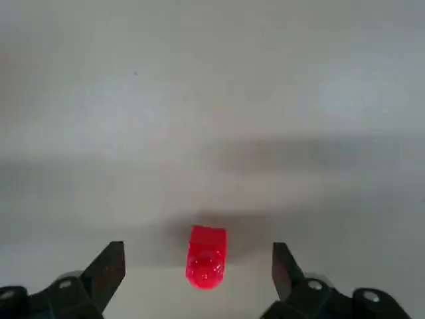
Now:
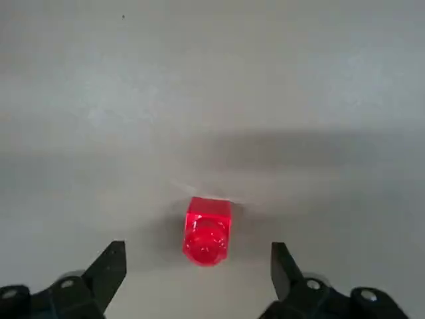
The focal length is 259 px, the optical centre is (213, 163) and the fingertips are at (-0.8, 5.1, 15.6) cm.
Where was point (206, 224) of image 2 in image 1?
[205, 253]
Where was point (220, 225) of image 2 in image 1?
[218, 253]
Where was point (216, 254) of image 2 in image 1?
[214, 280]
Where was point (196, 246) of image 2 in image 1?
[196, 273]
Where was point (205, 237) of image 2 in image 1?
[205, 265]
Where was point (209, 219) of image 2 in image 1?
[208, 248]
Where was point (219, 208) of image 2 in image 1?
[217, 236]
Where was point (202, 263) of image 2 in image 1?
[202, 287]
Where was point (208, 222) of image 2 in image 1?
[207, 251]
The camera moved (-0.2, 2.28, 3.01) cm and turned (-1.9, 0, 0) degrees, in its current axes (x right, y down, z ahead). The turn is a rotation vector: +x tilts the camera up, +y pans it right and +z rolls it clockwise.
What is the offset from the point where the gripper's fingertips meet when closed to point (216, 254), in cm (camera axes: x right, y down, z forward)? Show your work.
Match in image 1: (214, 280)
Lens distortion: small
With the camera's turn undone = (214, 280) rotated by (1.9, 0, 0) degrees = (214, 270)
Disparity in y = 270 - 254 = 16 px
Pixels from centre = 270 - 163 = 107 px
Depth = (focal length × move down - pixels from centre × move ahead) / disparity = (259 × 2.28 - 107 × 3.01) / 16 = (590.52 - 322.07) / 16 = 268.45 / 16 = 16.8 cm
Right of the camera = (x - centre x) × depth / focal length = (216 - 213) × 16.8 / 259 = 0.2 cm
Down from the camera = (y - centre y) × depth / focal length = (254 - 163) × 16.8 / 259 = 5.9 cm
Offset = (right, down, depth) - fingertips = (0.2, 5.9, 16.8) - (-0.8, 5.1, 15.6) = (1.0, 0.8, 1.2) cm
Between the fingers? maybe
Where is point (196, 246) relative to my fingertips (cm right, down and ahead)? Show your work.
Match in image 1: (196, 273)
Lens distortion: small
With the camera's turn undone = (196, 273) rotated by (1.9, 0, 0) degrees = (196, 263)
Disparity in y = 263 - 246 = 17 px
Pixels from centre = 263 - 163 = 100 px
Depth = (focal length × move down - pixels from centre × move ahead) / disparity = (259 × 2.28 - 100 × 3.01) / 17 = (590.52 - 301) / 17 = 289.52 / 17 = 17.0 cm
Right of the camera = (x - centre x) × depth / focal length = (196 - 213) × 17.0 / 259 = -1.1 cm
Down from the camera = (y - centre y) × depth / focal length = (246 - 163) × 17.0 / 259 = 5.4 cm
Offset = (right, down, depth) - fingertips = (-1.1, 5.4, 17.0) - (-0.8, 5.1, 15.6) = (-0.3, 0.3, 1.4) cm
Between the fingers? maybe
